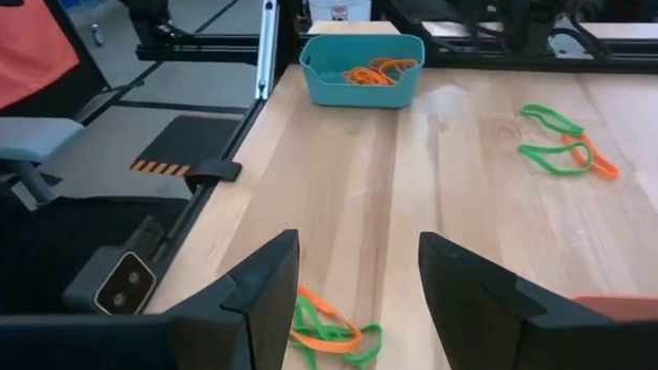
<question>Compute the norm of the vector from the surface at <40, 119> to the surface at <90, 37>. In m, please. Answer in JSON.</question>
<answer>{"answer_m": 2.80}</answer>
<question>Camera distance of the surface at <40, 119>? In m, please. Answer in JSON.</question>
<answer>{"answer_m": 0.59}</answer>
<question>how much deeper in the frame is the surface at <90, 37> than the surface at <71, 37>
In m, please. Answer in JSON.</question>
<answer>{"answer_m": 0.75}</answer>
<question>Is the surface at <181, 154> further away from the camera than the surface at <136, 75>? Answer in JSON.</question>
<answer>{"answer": false}</answer>
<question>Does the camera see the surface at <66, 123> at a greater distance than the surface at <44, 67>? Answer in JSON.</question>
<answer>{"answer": false}</answer>
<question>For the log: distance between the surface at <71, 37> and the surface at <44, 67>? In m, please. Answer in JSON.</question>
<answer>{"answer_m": 0.30}</answer>
